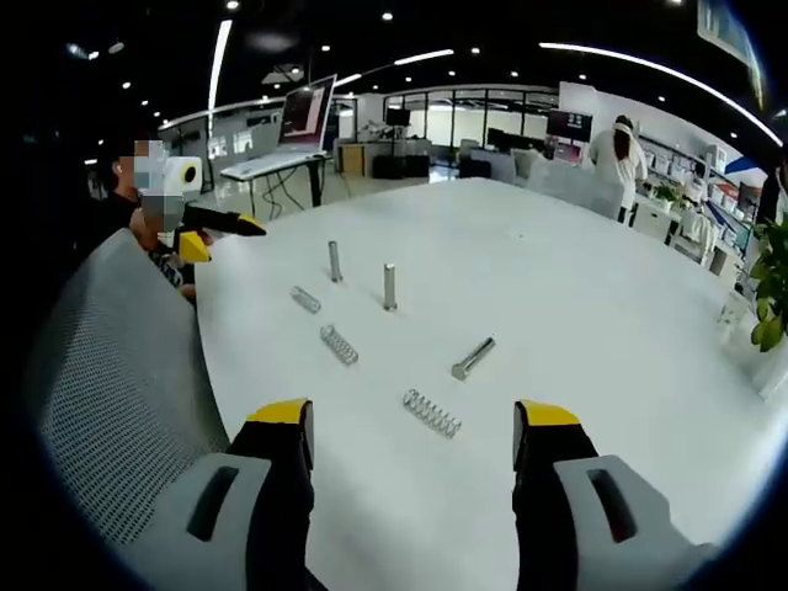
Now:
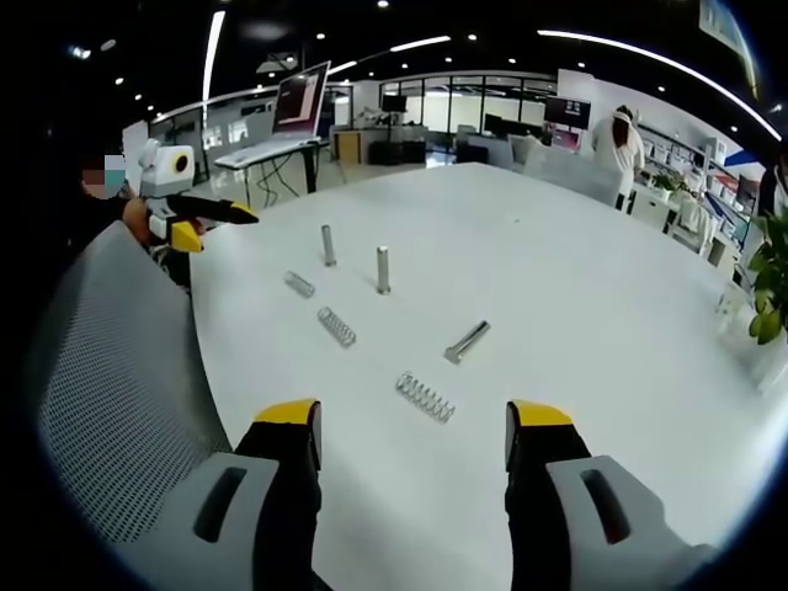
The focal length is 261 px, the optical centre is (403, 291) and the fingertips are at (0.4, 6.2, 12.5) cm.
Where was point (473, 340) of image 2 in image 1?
[479, 356]
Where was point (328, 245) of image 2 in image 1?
[334, 261]
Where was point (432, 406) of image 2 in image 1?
[439, 422]
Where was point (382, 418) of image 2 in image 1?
[388, 433]
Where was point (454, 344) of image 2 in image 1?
[461, 360]
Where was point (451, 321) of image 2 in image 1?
[456, 337]
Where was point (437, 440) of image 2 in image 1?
[443, 456]
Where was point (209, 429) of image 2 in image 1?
[214, 439]
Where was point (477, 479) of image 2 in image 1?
[481, 492]
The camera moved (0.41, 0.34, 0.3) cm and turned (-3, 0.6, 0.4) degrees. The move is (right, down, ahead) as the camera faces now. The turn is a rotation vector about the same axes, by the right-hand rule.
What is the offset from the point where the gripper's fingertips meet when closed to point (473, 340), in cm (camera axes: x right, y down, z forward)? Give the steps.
Match in image 1: (479, 356)
Lens distortion: small
Corrected for the turn = (479, 356) rotated by (3, -0.6, -0.4) degrees = (476, 341)
Disparity in x = 476 − 473 = 3 px, too small to triangulate
Depth by eye ≈ 24.7 cm
Right of the camera ≈ 6.8 cm
Down from the camera ≈ 4.8 cm
From the fingertips = (right, down, depth) − fingertips = (6.8, 4.8, 24.7) − (0.4, 6.2, 12.5) = (6.4, -1.4, 12.2) cm
Would closing now pinch that exact spot? no
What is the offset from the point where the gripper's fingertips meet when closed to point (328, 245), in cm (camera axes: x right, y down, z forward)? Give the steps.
Match in image 1: (334, 261)
Lens distortion: small
Corrected for the turn = (334, 261) rotated by (3, -0.6, -0.4) degrees = (330, 247)
Disparity in x = 330 − 328 = 2 px, too small to triangulate
Depth by eye ≈ 33.9 cm
Right of the camera ≈ -10.2 cm
Down from the camera ≈ -6.3 cm
From the fingertips = (right, down, depth) − fingertips = (-10.2, -6.3, 33.9) − (0.4, 6.2, 12.5) = (-10.6, -12.5, 21.4) cm
Would closing now pinch that exact spot? no
